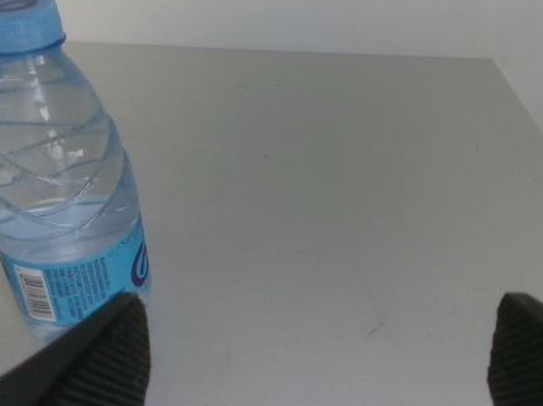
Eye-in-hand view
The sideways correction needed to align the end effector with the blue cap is 10.5 cm left.
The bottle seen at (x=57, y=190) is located 15.1 cm from the end effector's fingertips.
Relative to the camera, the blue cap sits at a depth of 20.4 cm.
